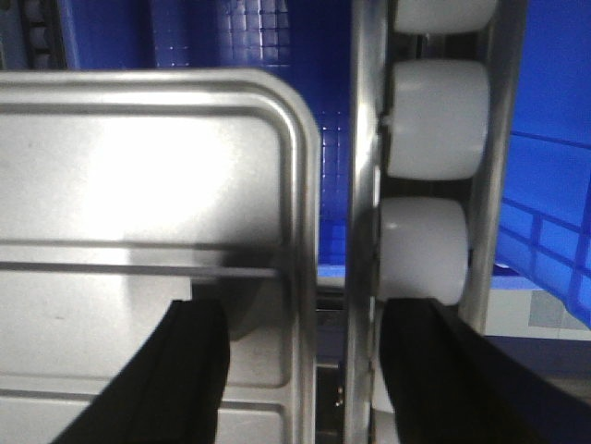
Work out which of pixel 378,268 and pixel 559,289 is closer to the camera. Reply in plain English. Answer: Pixel 378,268 is closer.
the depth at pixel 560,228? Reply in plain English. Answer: I'd estimate 0.357 m.
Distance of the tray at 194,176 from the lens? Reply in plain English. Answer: 0.117 m.
